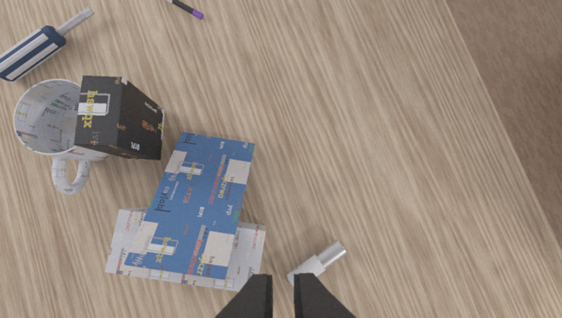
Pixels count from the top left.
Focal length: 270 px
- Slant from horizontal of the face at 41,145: 90°
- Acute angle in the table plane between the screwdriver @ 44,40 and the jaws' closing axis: 40°
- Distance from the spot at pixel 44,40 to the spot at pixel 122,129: 6.9 inches
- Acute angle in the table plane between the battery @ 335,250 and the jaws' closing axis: 33°
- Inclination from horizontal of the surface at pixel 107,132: 0°
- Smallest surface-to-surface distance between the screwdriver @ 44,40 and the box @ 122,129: 4.2 inches
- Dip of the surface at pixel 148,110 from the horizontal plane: 90°
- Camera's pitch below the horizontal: 82°
